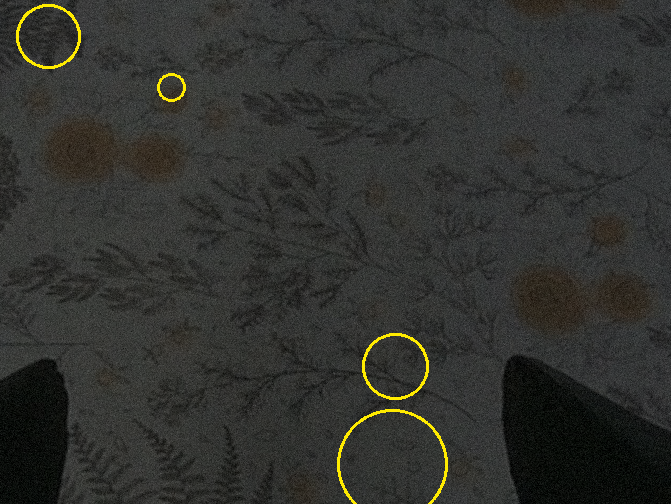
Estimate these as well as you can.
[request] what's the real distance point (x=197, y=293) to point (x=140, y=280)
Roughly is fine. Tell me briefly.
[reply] It's about 3 cm.
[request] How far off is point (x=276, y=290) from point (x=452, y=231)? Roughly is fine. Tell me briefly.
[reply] Looks like 10 cm.
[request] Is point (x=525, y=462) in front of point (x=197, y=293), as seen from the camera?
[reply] Yes.
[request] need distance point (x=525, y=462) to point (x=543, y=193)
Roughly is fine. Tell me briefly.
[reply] I get 35 cm.
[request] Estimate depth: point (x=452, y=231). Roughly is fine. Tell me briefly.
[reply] 45 cm, roughly.
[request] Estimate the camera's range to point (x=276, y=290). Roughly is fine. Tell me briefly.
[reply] 43 cm or so.
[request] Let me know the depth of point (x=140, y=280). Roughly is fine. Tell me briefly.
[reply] Roughly 42 cm.
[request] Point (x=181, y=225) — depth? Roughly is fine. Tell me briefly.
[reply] Point (x=181, y=225) sits about 44 cm away.
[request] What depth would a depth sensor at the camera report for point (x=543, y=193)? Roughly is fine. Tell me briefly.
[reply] Approximately 47 cm.
